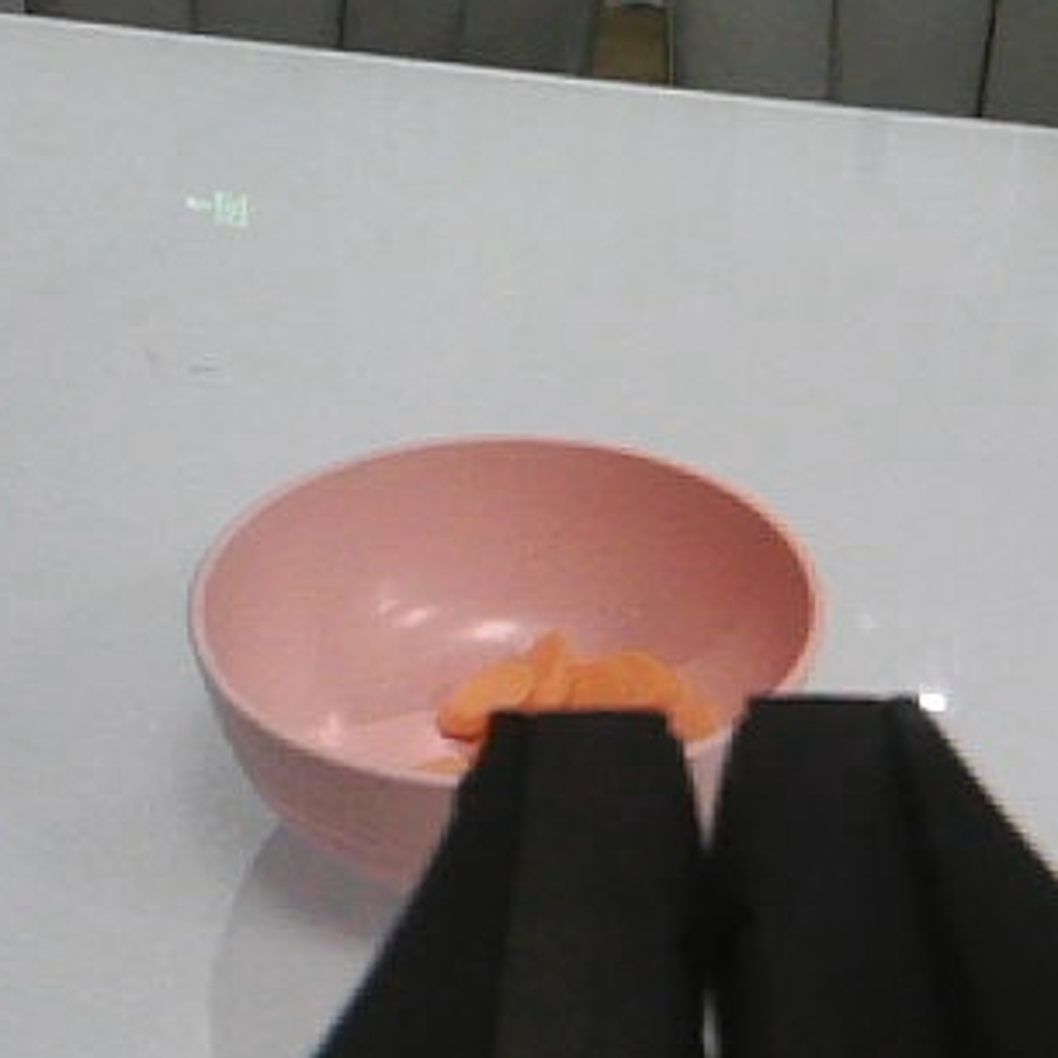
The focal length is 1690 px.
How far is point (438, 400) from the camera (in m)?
0.581
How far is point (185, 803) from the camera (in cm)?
39.0
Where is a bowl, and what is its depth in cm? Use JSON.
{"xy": [404, 570], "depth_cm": 43.0}
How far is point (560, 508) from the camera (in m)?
0.441
